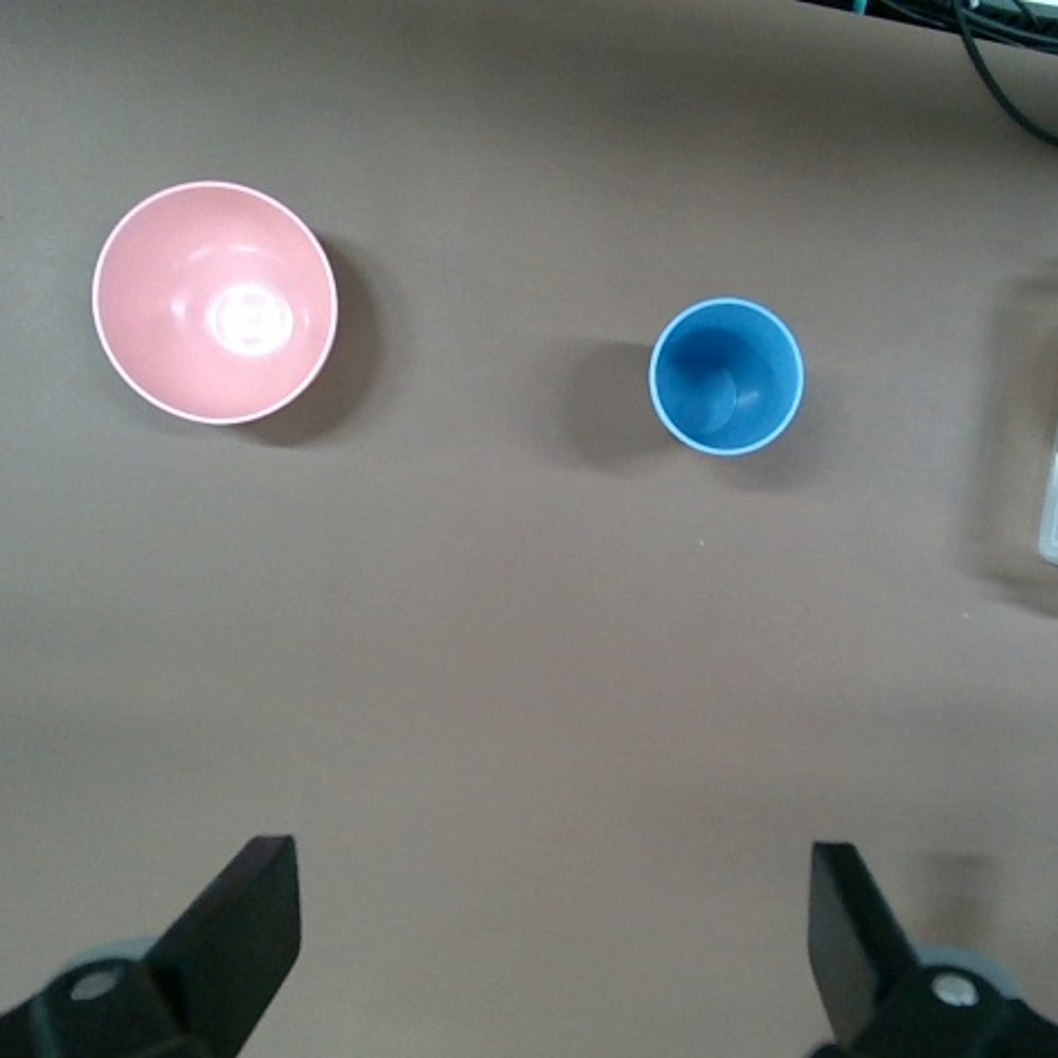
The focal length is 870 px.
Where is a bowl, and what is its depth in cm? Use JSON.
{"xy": [217, 305], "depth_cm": 53.5}
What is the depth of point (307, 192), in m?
0.540
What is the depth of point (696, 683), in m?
0.583
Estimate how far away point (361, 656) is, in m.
0.565
